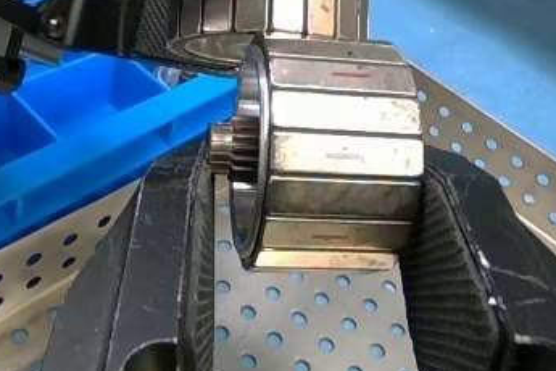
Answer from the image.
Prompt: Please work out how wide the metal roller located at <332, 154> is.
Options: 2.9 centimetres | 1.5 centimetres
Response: 2.9 centimetres

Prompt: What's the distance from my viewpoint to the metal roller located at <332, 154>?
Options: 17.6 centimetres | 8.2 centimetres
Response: 8.2 centimetres

